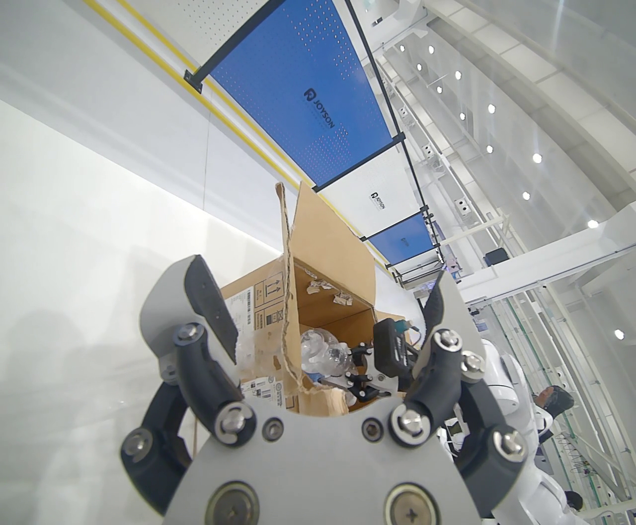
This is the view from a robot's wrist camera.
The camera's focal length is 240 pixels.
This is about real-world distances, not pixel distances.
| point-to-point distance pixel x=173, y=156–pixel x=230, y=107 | 2.9ft |
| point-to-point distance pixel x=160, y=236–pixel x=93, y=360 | 0.6ft |
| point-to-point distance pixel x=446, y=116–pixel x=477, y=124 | 3.2ft |
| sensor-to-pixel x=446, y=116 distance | 21.1ft |
